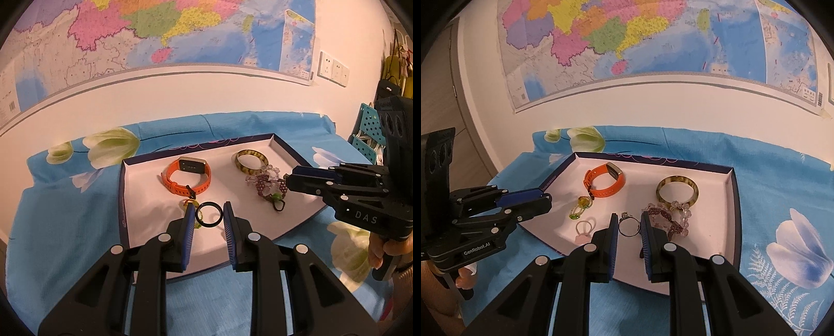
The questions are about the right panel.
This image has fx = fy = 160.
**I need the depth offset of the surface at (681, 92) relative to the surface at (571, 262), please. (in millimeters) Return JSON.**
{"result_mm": 182}

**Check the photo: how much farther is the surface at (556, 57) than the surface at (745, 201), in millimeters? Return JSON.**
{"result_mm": 95}

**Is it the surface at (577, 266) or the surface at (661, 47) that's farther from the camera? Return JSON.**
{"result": "surface at (661, 47)"}

